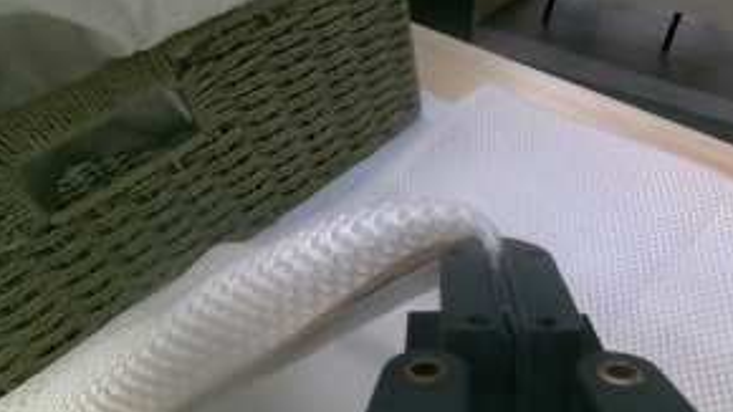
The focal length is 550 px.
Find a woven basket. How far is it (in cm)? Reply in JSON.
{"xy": [289, 74], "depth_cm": 30.9}
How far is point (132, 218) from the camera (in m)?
0.27
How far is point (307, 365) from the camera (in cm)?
26.1
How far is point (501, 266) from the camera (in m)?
0.12
